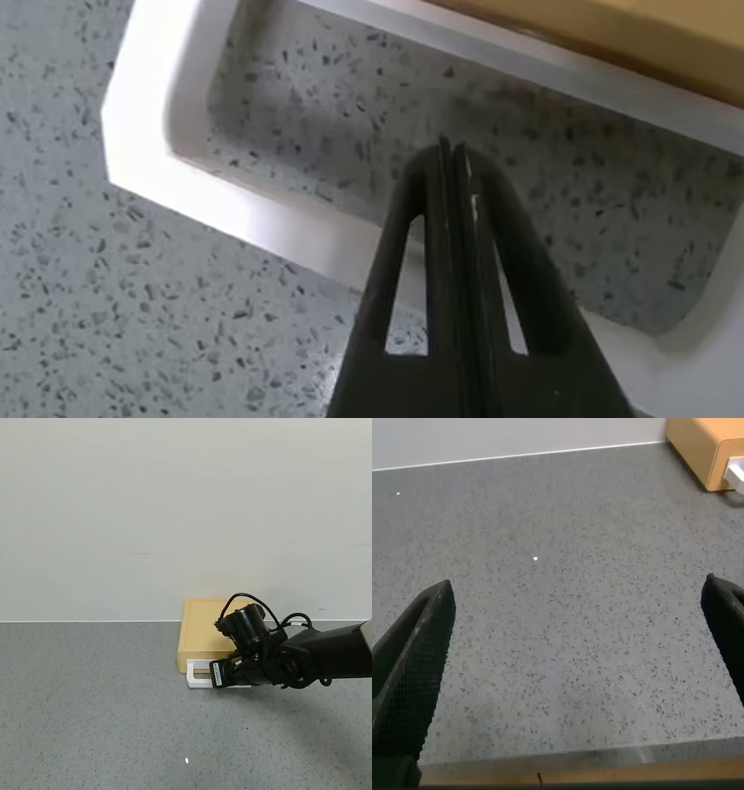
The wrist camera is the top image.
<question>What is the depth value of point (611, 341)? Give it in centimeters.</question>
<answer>11.0cm</answer>
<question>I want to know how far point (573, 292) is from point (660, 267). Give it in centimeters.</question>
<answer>2.2cm</answer>
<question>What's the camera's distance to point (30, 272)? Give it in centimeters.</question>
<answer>19.0cm</answer>
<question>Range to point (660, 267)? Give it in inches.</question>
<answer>5.7in</answer>
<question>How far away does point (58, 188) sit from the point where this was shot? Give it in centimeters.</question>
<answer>18.6cm</answer>
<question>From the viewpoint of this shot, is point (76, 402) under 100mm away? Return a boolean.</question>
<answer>false</answer>
